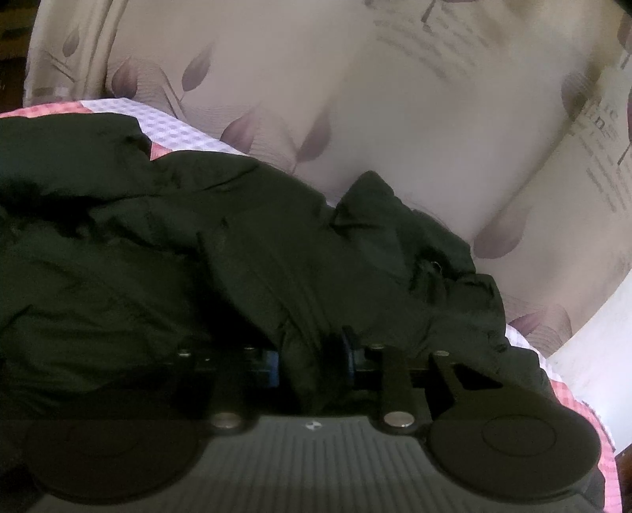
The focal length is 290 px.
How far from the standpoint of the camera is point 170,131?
36.2cm

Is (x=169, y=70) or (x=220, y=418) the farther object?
(x=169, y=70)

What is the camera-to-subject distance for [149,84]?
0.391m

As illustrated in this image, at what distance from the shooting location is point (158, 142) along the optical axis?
32.4 centimetres

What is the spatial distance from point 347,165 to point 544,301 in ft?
1.036

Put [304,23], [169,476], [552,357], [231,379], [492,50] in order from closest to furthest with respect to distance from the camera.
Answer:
[169,476]
[231,379]
[492,50]
[304,23]
[552,357]

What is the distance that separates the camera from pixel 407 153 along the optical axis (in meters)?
0.307

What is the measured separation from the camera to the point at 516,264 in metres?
0.300

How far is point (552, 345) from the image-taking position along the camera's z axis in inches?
13.07

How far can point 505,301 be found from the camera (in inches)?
12.87

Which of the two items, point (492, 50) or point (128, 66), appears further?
point (128, 66)

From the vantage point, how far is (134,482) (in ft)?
0.105

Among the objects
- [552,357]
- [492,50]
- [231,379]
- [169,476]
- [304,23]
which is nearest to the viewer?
[169,476]

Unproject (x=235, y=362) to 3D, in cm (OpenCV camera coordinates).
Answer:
(-2.6, 2.9, 8.5)

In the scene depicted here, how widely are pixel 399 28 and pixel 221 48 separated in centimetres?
27.4

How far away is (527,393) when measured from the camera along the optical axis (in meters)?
0.057

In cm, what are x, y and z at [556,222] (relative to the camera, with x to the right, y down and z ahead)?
(27.3, -5.2, 25.4)

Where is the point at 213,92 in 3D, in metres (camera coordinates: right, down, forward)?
(-0.163, -0.272, 0.378)

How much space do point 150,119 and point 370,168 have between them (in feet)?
1.138

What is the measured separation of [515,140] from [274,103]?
0.309 m

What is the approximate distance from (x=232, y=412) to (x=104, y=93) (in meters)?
0.630

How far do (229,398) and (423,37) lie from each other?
1.091 ft

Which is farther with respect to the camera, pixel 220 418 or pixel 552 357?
pixel 552 357
